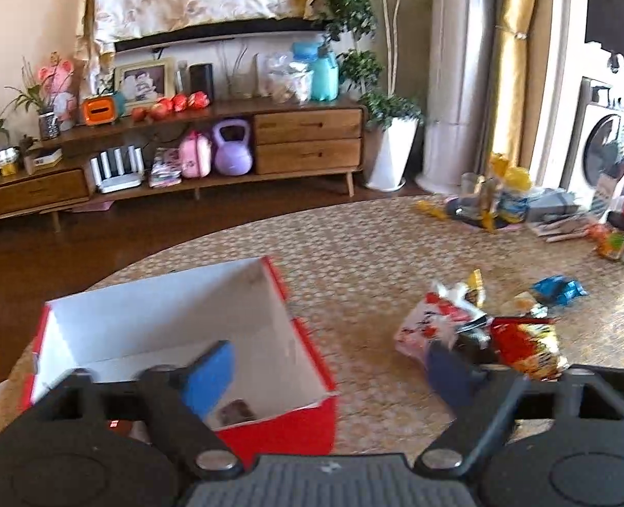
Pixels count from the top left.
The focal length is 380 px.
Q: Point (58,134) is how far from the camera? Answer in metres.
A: About 1.562 metres from the camera.
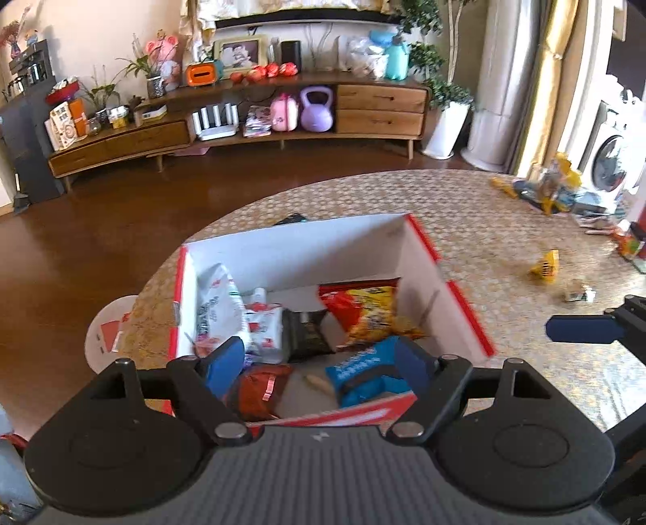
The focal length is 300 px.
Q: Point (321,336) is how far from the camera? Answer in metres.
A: About 0.339 metres from the camera.
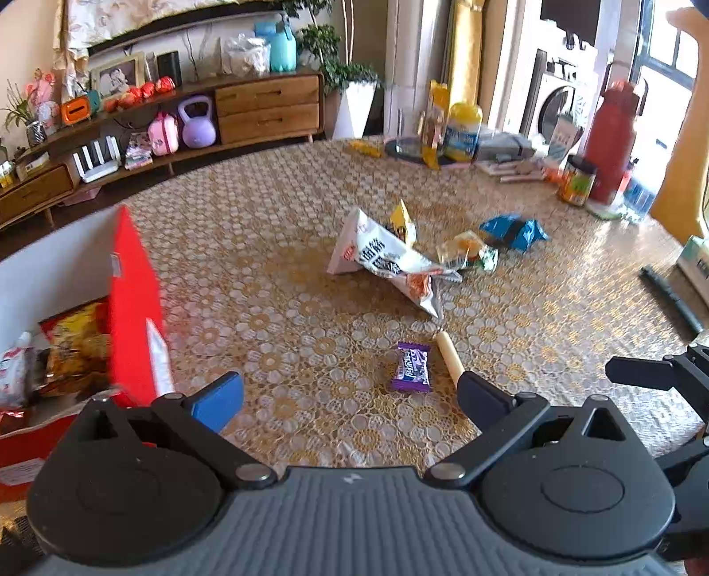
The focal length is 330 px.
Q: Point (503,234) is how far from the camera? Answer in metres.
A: About 0.373 metres from the camera.
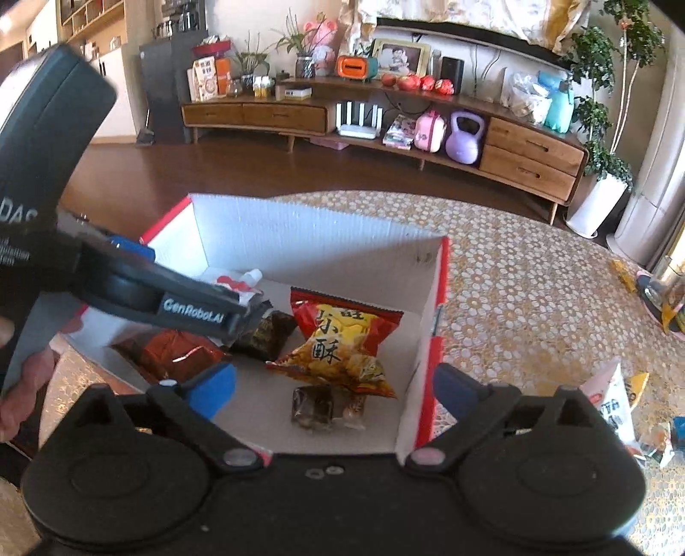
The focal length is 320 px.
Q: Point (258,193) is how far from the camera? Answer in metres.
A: About 1.515 metres from the camera.
